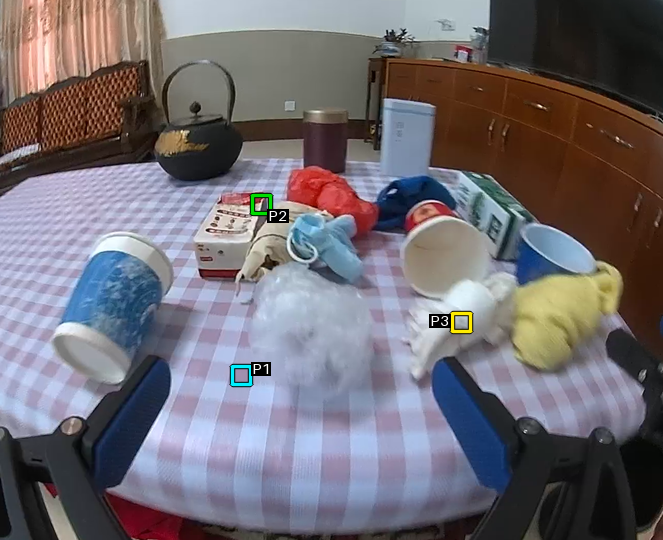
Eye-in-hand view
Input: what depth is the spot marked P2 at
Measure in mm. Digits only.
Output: 301
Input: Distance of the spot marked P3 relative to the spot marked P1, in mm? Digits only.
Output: 139
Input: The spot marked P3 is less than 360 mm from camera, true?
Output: yes
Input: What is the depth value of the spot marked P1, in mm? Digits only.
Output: 177
